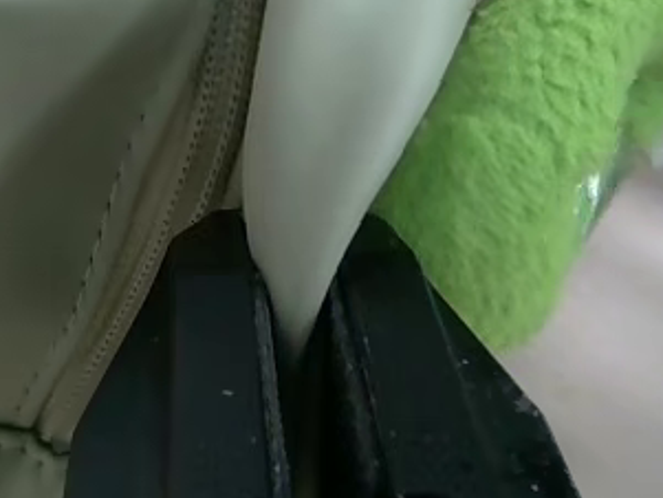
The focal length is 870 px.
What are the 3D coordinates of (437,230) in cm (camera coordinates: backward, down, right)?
(-9.1, -0.2, 1.1)

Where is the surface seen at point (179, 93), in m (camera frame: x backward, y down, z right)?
(-0.090, -0.017, -0.016)

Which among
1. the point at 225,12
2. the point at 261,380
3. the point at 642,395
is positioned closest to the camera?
the point at 261,380

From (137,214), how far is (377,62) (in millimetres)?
33

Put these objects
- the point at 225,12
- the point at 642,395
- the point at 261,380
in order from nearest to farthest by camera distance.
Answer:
the point at 261,380 → the point at 225,12 → the point at 642,395

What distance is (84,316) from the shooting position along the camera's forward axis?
9.9 cm

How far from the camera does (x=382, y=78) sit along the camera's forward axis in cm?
7.7

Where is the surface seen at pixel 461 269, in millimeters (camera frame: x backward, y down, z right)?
(-92, 2, 13)

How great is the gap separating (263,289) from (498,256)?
0.029 m

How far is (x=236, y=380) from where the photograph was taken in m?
0.064

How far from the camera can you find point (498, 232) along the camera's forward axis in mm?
91

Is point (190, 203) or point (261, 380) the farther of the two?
point (190, 203)

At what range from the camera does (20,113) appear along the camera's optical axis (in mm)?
89

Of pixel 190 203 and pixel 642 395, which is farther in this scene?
pixel 642 395

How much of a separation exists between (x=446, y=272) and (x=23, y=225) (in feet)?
0.154

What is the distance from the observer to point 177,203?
93 millimetres

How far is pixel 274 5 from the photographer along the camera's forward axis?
81 millimetres

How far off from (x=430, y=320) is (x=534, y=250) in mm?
27

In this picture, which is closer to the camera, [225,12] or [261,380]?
[261,380]

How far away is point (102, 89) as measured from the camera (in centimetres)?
8.9

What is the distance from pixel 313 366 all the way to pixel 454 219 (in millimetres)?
25

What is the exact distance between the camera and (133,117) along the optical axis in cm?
9.1
